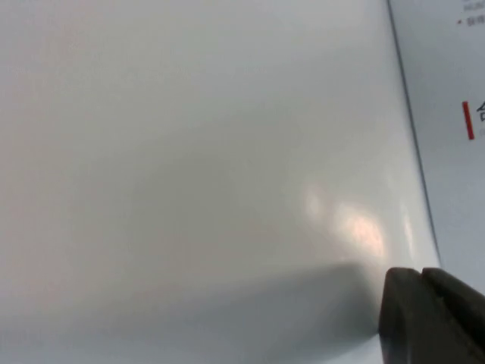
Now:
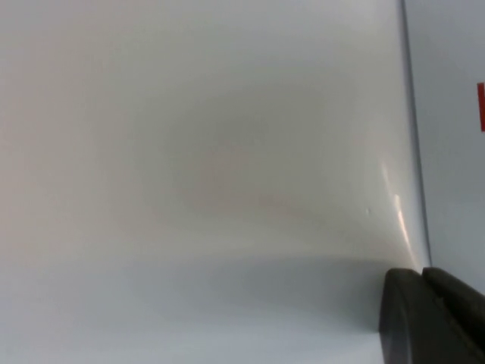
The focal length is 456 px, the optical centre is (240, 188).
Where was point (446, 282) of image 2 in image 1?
on the gripper
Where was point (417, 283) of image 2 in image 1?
on the gripper
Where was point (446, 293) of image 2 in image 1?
on the gripper
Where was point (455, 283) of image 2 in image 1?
on the gripper
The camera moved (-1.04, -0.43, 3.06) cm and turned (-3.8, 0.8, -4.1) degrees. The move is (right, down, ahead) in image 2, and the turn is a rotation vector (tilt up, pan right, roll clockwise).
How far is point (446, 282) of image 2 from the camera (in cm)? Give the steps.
In image 1: it moves with the camera, so can't triangulate
Estimated depth ≈ 10.1 cm
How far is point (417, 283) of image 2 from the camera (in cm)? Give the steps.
In image 1: it moves with the camera, so can't triangulate
Estimated depth ≈ 10.1 cm
